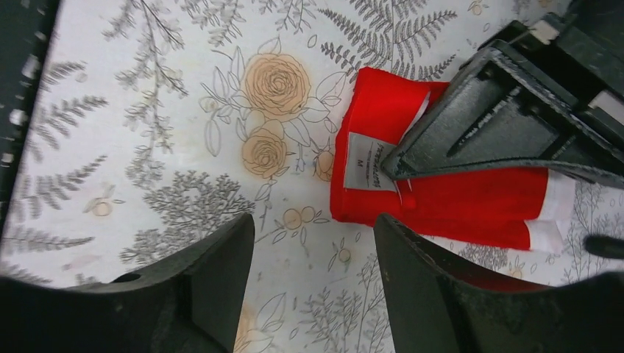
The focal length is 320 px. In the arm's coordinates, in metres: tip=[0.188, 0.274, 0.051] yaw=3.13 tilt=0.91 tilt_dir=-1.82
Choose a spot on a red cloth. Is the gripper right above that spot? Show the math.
Red cloth: at (471, 207)
Spot straight below the gripper: (292, 210)
Error right in the picture ≈ 0.114 m
Error up in the picture ≈ -0.001 m
Picture right, in the arm's axes = (cos(yaw), sin(yaw)) = (cos(3.13), sin(3.13)) = (-1.000, 0.012)
Picture up, in the arm's axes = (-sin(yaw), cos(yaw)) = (-0.012, -1.000)
Move = error right * picture right + error up * picture up = 0.114 * (-1.000, 0.012) + (-0.001) * (-0.012, -1.000) = (-0.114, 0.002) m
Goal = tip + move = (0.188, 0.274) + (-0.114, 0.002) = (0.074, 0.276) m
Length of the move = sqrt((-0.114)^2 + 0.002^2) = 0.114 m
Lined up (within 0.02 m)? 0.114 >= 0.02, so no
